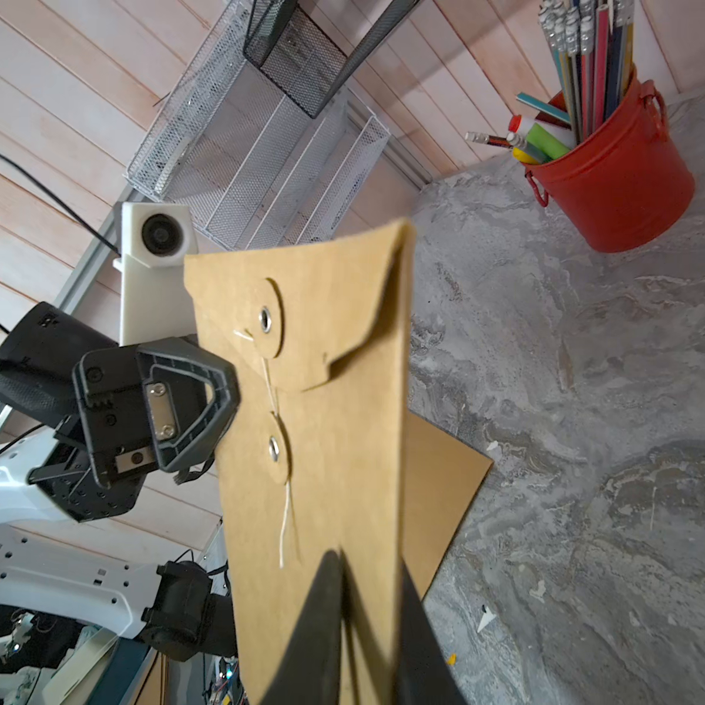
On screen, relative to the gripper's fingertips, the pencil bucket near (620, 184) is higher.
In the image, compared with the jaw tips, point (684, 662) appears lower.
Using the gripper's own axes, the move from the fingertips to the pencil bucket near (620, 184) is 204 millimetres to the right, 56 millimetres up and 278 millimetres forward.
